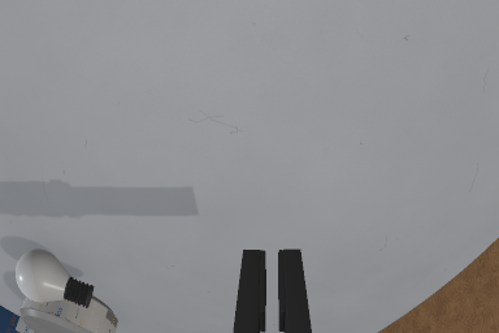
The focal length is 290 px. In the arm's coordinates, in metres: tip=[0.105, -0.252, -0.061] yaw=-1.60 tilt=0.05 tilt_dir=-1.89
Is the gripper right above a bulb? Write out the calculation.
Bulb: pixel (50, 280)
Where the gripper would land: (268, 200)
Error right in the image ≈ -0.134 m
Error up in the image ≈ -0.043 m
Image right, in the arm's axes = (cos(yaw), sin(yaw)) = (cos(-1.60), sin(-1.60)) = (-0.029, -1.000)
Image up, in the arm's axes = (-sin(yaw), cos(yaw)) = (1.000, -0.029)
Move = error right × image right + error up × image up = -0.134 × (-0.029, -1.000) + (-0.043) × (1.000, -0.029) = (-0.039, 0.135) m
Goal = tip + move = (0.105, -0.252) + (-0.039, 0.135) = (0.066, -0.117) m
Length of the move = √((-0.039)² + 0.135²) = 0.141 m
Lined up (within 0.02 m)? 0.141 ≥ 0.02, so no
